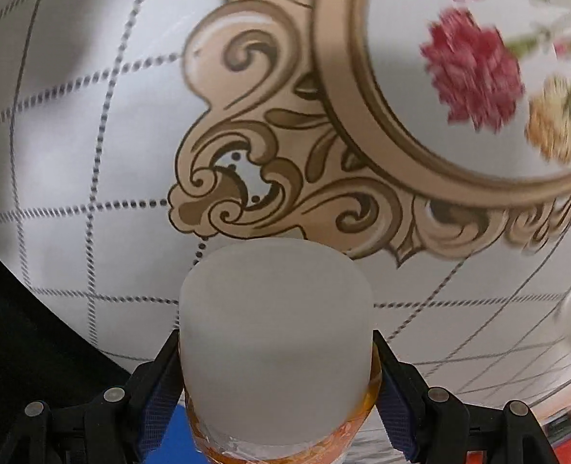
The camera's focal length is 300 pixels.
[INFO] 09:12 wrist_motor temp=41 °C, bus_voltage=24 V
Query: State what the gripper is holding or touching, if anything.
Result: The gripper's dark jaws are on either side of a smooth object with a pale grey top and amber edges, and appear to be gripping it.
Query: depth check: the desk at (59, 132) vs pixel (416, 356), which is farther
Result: Pixel (416, 356).
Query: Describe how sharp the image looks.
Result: The image is somewhat soft and grainy, with fine details slightly blurred.
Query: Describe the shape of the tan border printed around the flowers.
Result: Curved, with ornate scrolls
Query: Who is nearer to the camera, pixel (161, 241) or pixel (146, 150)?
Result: Pixel (146, 150).
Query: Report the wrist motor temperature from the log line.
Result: 41 °C
